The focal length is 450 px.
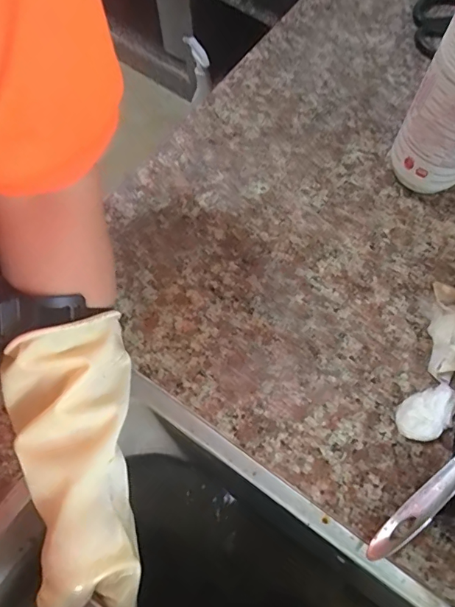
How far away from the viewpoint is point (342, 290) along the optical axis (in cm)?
38.4

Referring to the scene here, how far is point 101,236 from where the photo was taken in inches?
12.28

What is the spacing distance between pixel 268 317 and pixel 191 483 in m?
0.180

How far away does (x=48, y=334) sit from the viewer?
0.285 metres

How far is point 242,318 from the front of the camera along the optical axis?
1.233 feet

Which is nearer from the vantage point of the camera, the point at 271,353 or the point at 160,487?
the point at 271,353

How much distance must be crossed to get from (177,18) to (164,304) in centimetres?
124.5

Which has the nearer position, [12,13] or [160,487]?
[12,13]

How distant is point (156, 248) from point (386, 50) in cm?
33.7

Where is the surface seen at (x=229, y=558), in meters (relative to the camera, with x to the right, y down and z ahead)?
(0.002, 0.233, 0.407)

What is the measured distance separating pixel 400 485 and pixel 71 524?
9.06 inches

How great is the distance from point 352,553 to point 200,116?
40.9cm

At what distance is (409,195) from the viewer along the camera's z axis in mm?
419

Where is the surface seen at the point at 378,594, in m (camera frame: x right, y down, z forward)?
(0.108, 0.209, 0.314)

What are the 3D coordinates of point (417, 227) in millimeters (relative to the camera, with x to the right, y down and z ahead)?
(175, -69, 405)

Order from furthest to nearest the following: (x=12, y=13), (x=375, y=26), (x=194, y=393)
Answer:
(x=375, y=26)
(x=194, y=393)
(x=12, y=13)

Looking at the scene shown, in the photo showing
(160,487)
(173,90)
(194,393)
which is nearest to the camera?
(194,393)

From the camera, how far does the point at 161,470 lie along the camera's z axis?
17.06 inches

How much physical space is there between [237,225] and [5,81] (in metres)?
0.223

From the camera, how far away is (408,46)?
488mm

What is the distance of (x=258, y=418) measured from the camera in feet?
1.137

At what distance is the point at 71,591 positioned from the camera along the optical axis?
0.274m

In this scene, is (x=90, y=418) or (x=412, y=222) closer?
(x=90, y=418)
